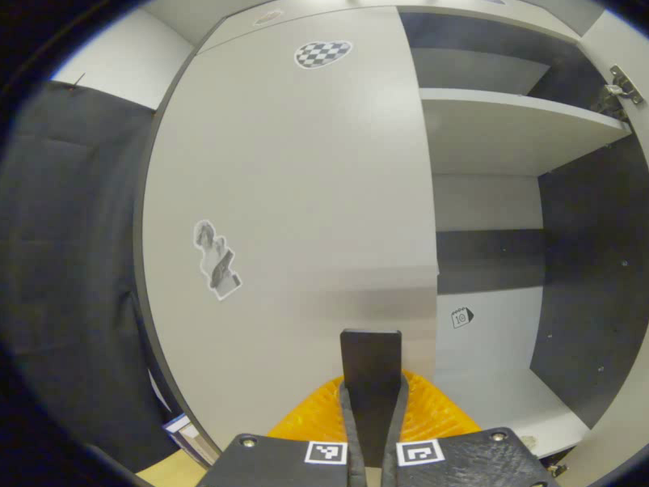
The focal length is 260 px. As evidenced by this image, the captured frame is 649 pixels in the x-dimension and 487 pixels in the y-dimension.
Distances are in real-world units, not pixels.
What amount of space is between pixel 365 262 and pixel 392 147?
8.1 centimetres

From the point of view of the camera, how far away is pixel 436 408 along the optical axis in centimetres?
8.0

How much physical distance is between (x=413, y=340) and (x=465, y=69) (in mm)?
466

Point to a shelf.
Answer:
[508,129]

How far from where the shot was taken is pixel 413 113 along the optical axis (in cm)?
14.0

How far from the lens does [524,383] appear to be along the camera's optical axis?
30.7cm

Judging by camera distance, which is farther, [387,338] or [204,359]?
[204,359]

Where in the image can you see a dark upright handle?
(371, 363)

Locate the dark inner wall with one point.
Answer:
(593,278)

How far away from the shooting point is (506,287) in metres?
0.37

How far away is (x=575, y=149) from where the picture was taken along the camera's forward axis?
0.18m

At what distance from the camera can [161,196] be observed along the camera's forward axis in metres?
0.20

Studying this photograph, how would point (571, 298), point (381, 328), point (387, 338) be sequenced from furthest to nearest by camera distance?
point (571, 298) → point (381, 328) → point (387, 338)

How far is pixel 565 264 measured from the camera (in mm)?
269

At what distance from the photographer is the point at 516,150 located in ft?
0.79

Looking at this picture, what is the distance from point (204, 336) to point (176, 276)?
0.06 metres

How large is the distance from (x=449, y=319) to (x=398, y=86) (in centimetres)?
43.4

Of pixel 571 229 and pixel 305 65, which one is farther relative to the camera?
pixel 571 229

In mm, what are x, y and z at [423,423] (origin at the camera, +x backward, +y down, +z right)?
(-71, 79, 34)

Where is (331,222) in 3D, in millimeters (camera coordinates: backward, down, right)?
(-155, -14, 4)
